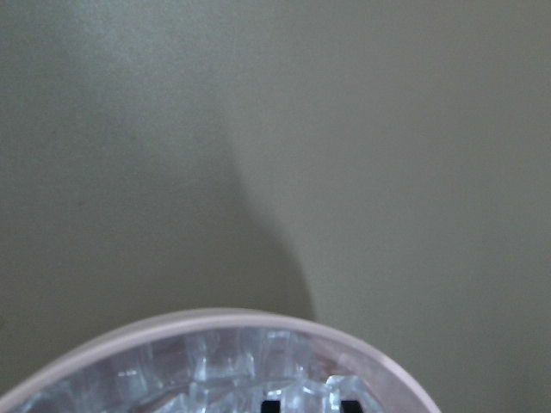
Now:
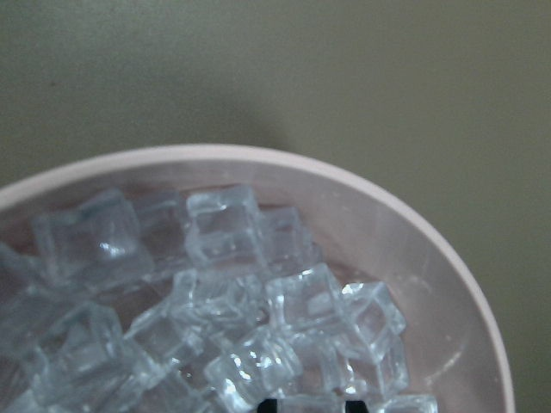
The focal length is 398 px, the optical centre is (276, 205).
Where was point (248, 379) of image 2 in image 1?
out of view
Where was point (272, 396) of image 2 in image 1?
out of view
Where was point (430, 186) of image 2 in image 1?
[419, 272]
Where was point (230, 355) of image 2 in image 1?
out of view
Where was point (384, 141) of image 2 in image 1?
[375, 235]
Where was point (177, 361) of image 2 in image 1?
out of view
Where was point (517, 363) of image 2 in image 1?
out of view
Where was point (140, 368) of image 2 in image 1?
out of view
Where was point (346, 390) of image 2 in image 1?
out of view
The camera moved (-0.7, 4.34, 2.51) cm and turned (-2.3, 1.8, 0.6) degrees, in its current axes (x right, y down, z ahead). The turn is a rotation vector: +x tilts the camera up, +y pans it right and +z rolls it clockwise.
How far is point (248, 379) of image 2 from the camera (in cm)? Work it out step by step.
Match in image 1: out of view, so can't triangulate
Depth ≈ 15.3 cm
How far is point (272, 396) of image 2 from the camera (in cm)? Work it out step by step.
Match in image 1: out of view, so can't triangulate
Depth ≈ 15.2 cm
